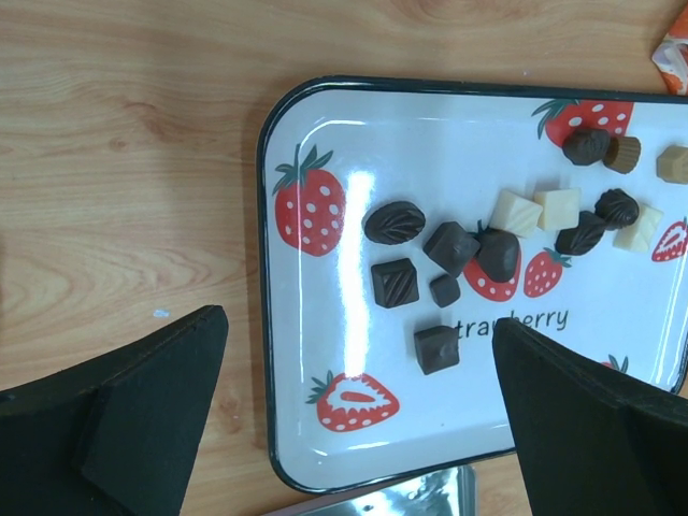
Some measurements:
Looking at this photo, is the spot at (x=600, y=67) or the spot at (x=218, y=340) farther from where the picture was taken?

The spot at (x=600, y=67).

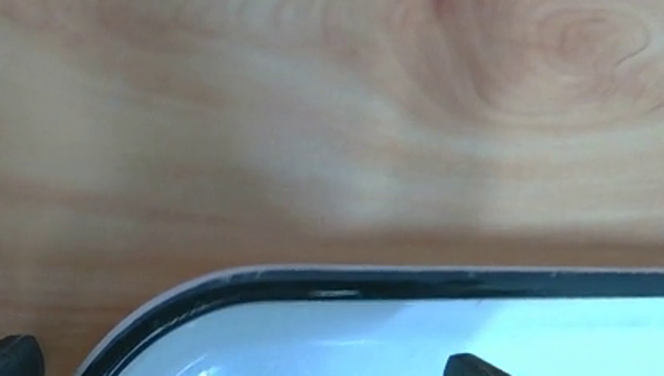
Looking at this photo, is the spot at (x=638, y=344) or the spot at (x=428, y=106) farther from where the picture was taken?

The spot at (x=638, y=344).

